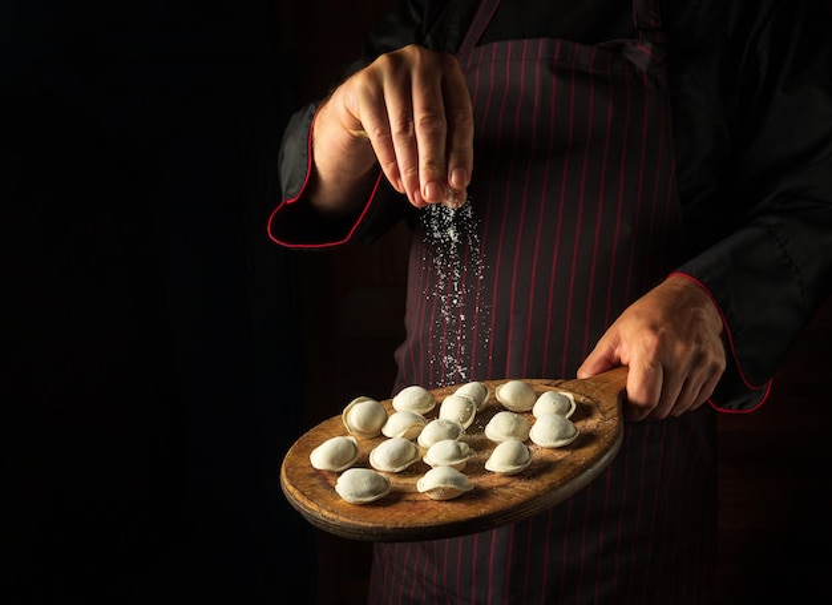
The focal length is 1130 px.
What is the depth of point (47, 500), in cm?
107.6
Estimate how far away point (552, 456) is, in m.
0.838
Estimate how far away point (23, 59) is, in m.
1.048
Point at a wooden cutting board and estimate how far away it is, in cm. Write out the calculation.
Location: (488, 484)
Endpoints: (299, 511), (621, 434)
Size in the image = √((621 - 299)² + (511 - 434)²) = 331 px
Real size ≈ 23.5 cm
Distance = focal length · real size / size in the image = 1130 · 23.5 / 331 = 80.2 cm
